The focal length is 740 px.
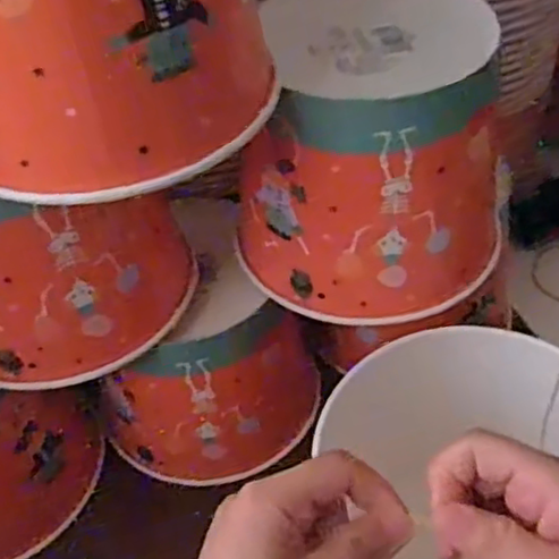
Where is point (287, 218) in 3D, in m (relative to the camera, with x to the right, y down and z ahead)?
(0.004, -0.033, 0.400)

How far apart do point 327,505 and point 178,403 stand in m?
0.194

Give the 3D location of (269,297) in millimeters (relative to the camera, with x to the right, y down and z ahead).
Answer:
(-6, 11, 443)

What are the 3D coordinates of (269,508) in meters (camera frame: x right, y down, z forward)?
(-0.004, 0.087, 0.279)

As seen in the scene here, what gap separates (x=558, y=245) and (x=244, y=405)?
33.0 cm

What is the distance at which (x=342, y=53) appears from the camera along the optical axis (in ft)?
1.260

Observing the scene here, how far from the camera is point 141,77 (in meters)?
0.276

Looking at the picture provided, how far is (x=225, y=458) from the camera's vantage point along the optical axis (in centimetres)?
50.2

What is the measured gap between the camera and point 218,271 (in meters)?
0.477

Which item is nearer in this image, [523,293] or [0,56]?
[0,56]

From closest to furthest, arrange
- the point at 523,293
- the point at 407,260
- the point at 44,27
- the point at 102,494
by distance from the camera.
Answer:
the point at 44,27
the point at 407,260
the point at 102,494
the point at 523,293

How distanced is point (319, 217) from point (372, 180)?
0.118 ft

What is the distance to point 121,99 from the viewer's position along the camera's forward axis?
27.9 centimetres

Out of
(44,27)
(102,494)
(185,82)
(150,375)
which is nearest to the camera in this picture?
(44,27)

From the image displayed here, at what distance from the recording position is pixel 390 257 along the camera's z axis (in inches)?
15.48

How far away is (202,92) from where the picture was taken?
0.292 metres

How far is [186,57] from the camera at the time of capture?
28.1 cm

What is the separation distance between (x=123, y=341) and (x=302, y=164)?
0.456 ft

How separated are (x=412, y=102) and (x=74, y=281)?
0.607ft

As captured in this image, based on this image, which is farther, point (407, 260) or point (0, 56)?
point (407, 260)

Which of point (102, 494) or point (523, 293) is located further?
point (523, 293)

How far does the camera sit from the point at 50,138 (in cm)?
28.6

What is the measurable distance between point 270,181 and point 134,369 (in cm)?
14.5
